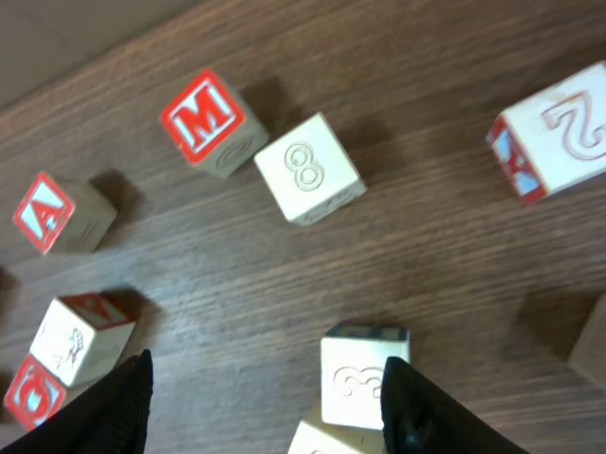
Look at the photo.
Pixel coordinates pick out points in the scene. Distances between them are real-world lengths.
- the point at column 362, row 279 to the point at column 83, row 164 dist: 16 centimeters.
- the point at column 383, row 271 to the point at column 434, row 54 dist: 9 centimeters.
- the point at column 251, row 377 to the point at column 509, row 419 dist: 10 centimeters.
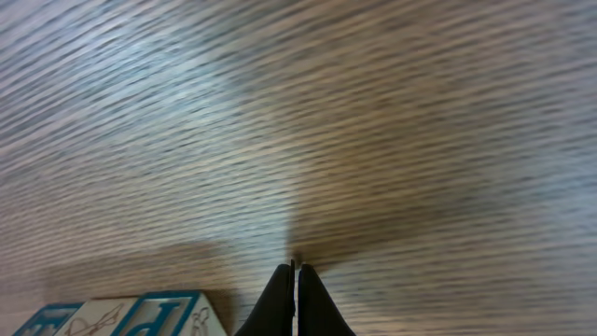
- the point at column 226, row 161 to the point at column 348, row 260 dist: 5 centimeters.
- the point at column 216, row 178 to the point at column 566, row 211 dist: 9 centimeters.
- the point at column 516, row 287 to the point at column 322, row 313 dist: 6 centimeters.
